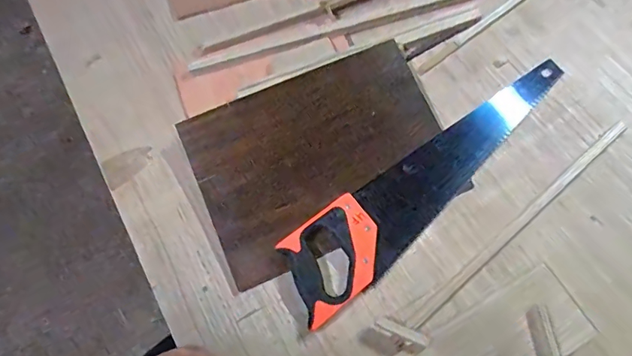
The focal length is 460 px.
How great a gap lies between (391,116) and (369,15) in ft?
0.66

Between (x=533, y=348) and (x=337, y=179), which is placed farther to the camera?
(x=337, y=179)

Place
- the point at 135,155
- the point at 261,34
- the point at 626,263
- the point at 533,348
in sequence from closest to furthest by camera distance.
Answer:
the point at 533,348, the point at 626,263, the point at 135,155, the point at 261,34

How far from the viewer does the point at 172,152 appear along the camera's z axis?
653mm

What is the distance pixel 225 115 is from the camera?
2.184 ft

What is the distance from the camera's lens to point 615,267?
580mm

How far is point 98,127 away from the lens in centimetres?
73.9

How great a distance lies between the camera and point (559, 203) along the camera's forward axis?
0.61 metres

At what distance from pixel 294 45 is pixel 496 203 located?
390mm

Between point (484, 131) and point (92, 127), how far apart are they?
609mm

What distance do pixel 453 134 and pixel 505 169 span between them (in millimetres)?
87

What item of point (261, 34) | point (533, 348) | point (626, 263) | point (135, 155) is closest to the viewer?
point (533, 348)

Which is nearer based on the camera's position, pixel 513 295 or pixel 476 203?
pixel 513 295

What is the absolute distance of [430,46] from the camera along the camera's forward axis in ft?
2.38

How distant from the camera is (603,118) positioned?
2.120ft

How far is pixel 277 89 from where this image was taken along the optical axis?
67.6 cm

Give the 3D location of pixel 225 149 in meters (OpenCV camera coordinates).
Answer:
(-0.129, -0.040, 0.650)

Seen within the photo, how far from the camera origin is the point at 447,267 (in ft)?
1.92

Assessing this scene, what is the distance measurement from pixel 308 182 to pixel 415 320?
22.7 centimetres

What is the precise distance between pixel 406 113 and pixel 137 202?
40.2 cm

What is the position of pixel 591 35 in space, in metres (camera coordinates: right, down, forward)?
(0.444, -0.230, 0.721)

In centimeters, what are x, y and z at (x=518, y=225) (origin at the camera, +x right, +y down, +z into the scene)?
(27.0, 6.4, 60.0)
